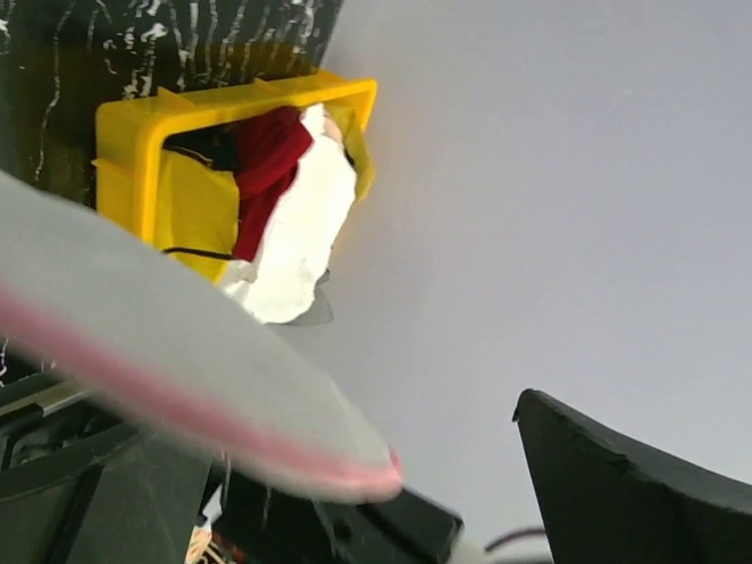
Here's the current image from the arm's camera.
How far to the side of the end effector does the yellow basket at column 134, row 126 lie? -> 16.0cm left, approximately.
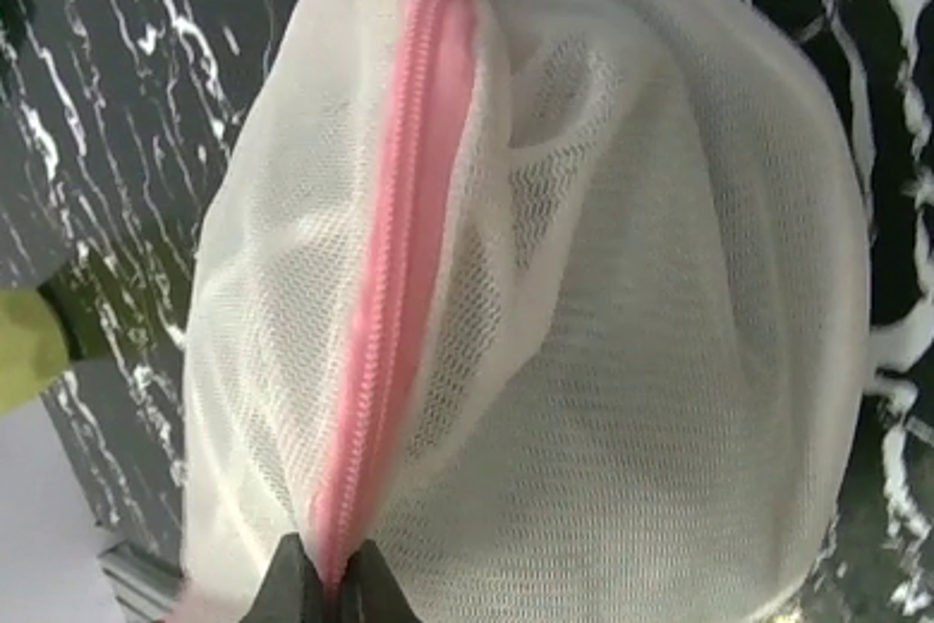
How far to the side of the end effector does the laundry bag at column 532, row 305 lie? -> 2.9cm right, approximately.
